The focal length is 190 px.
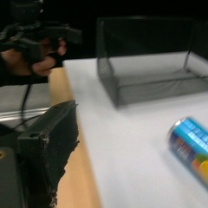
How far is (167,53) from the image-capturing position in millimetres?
545

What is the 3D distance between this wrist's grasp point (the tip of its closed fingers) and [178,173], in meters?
0.205

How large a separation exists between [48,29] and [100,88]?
180 millimetres

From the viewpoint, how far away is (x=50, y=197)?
7.2 cm

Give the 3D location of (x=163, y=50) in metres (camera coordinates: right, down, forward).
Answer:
(0.176, -0.157, 0.537)

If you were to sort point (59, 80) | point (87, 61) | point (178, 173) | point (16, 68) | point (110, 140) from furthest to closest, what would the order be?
point (87, 61) > point (59, 80) > point (16, 68) > point (110, 140) > point (178, 173)

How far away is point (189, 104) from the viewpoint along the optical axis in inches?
16.58

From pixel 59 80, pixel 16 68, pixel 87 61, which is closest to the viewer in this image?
pixel 16 68

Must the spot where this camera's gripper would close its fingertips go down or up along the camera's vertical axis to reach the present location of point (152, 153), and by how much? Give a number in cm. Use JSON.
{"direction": "down", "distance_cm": 7.3}

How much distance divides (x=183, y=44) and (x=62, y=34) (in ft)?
1.182

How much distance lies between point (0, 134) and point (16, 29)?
203mm

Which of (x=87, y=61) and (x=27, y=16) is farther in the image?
(x=87, y=61)

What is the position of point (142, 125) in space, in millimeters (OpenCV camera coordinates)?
(76, 43, 360)

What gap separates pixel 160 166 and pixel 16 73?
37.1cm

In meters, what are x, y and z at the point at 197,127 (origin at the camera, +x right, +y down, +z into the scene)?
(0.139, 0.035, 0.263)

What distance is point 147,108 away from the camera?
40.8 centimetres

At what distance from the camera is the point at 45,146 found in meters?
0.068

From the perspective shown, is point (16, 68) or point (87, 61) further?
point (87, 61)

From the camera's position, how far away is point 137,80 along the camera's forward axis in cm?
52.3

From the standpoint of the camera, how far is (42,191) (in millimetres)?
71

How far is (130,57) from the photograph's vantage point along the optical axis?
0.529 meters

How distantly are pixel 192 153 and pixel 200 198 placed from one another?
0.059m

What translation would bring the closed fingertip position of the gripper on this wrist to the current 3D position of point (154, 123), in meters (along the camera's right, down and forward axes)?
(0.080, 0.030, 0.256)

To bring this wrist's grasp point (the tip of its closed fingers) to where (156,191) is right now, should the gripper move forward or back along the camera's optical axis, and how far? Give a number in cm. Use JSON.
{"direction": "forward", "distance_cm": 13.6}

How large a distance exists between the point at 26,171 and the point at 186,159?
0.244 metres

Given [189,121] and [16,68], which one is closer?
[189,121]

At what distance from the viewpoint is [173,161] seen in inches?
11.29
